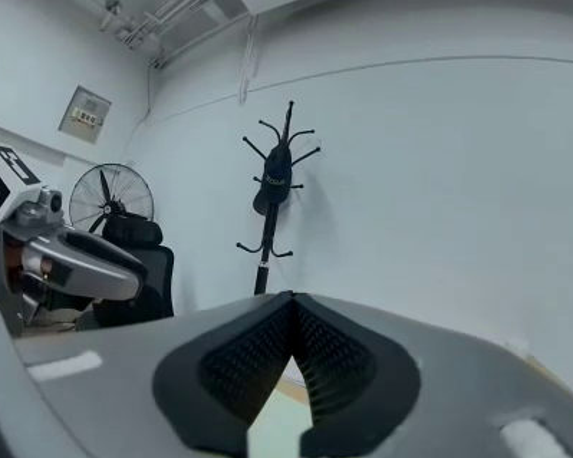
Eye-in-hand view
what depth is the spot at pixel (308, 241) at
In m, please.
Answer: The depth is 1.052 metres.
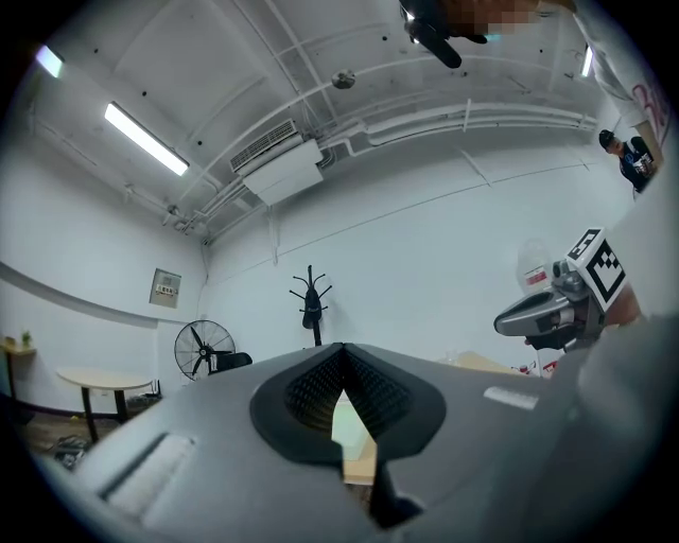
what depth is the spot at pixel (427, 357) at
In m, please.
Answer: The depth is 1.030 metres.
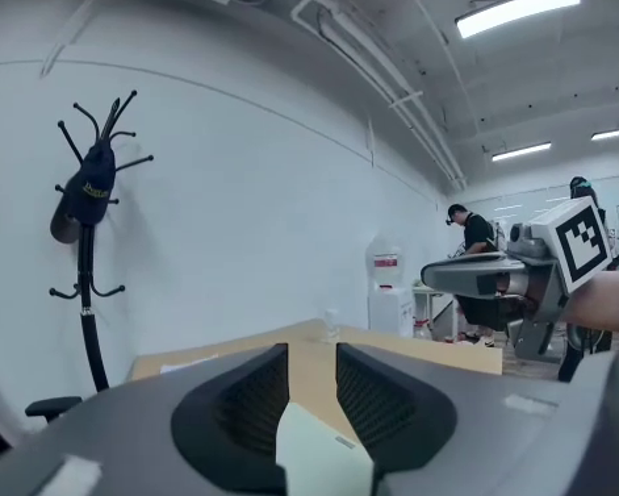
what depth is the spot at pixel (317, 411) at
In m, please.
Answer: The depth is 0.391 metres.
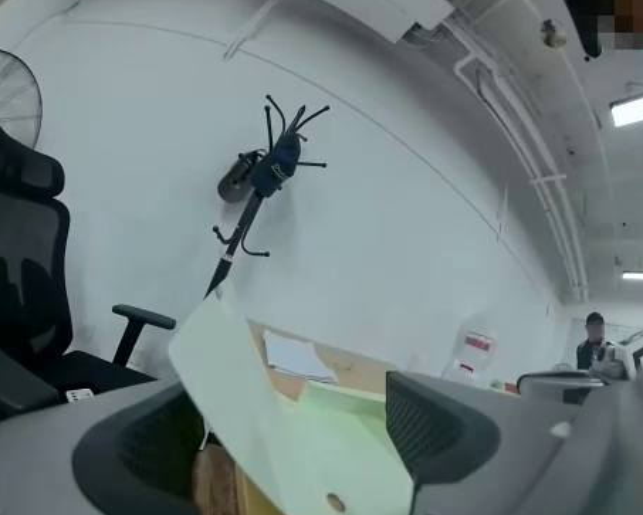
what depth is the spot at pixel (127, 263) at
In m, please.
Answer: The depth is 0.710 metres.
